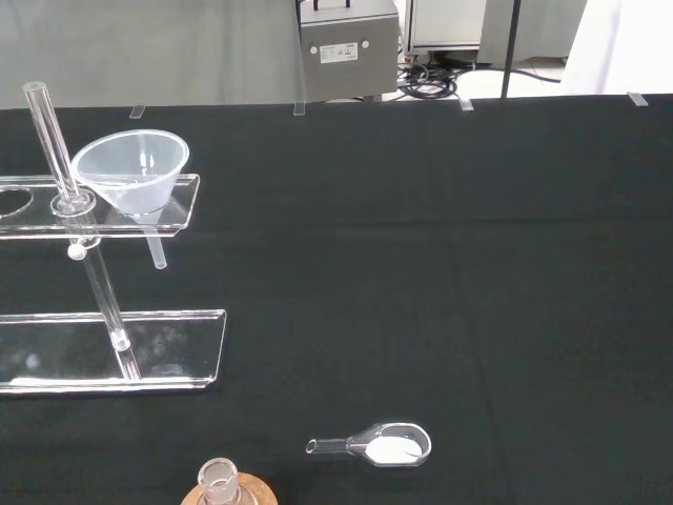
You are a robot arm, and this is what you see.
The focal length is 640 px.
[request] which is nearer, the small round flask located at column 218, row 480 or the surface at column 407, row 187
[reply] Of the surface at column 407, row 187 and the small round flask located at column 218, row 480, the one nearer the lens is the small round flask located at column 218, row 480.
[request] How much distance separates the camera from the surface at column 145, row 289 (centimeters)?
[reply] The distance from the camera to the surface at column 145, row 289 is 72.1 cm.
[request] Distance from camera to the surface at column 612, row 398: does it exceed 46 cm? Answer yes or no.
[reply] Yes
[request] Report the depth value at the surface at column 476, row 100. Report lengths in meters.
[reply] The distance between the lens and the surface at column 476, row 100 is 1.074 m.
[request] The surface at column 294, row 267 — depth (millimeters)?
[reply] The depth of the surface at column 294, row 267 is 751 mm.
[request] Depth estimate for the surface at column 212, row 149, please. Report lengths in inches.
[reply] The distance between the lens and the surface at column 212, row 149 is 37.5 in.
